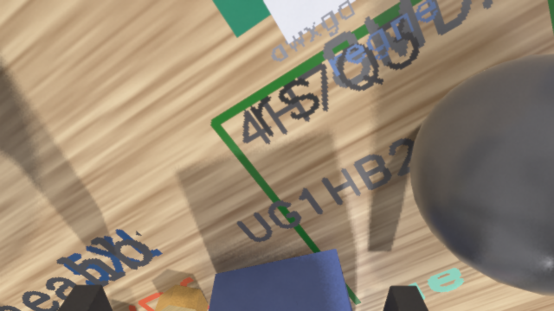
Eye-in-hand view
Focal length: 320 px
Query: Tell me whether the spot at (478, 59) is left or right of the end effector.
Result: right
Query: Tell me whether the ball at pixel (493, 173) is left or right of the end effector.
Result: right
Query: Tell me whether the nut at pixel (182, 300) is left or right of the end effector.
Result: left
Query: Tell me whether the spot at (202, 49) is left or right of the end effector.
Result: left
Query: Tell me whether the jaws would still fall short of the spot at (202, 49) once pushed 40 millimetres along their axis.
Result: nope
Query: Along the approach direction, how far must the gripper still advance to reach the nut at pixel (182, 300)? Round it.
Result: 1 centimetre
